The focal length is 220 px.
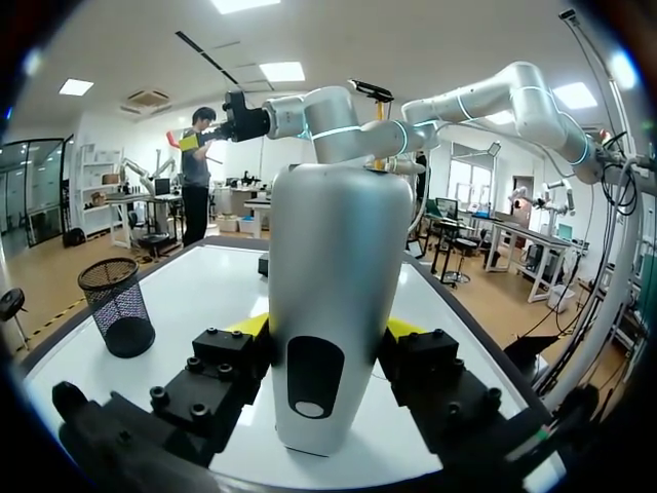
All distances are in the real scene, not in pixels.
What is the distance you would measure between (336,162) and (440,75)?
120.87 inches

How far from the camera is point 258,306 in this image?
0.31m

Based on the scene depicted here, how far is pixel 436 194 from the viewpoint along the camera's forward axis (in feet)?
16.52

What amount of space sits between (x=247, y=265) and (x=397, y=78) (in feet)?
11.05

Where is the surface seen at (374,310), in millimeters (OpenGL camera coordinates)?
(17, -27, -78)

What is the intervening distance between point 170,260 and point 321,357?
1.672 feet

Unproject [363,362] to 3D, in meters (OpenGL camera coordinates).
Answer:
(0.016, -0.054, -0.084)

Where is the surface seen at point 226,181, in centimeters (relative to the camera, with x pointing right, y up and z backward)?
(-254.8, 146.3, -487.3)

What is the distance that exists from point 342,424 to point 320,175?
0.418 feet

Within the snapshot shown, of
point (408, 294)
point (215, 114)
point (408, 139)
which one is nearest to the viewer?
point (408, 294)

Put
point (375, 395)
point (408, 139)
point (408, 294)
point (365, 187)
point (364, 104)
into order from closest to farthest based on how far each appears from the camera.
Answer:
point (365, 187) → point (375, 395) → point (408, 294) → point (408, 139) → point (364, 104)

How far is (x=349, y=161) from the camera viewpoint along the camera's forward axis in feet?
1.26

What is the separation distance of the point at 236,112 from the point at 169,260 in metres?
0.37

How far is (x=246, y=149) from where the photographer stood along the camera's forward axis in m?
4.84

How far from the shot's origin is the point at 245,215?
3.89 meters

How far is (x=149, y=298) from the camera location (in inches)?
10.20

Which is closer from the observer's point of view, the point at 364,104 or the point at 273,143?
the point at 364,104

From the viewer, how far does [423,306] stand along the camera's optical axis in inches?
13.50

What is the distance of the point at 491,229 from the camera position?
3486mm

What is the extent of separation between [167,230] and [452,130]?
5925 mm

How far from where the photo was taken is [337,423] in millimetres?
87

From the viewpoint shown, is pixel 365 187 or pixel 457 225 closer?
pixel 365 187

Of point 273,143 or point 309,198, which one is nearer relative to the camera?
point 309,198
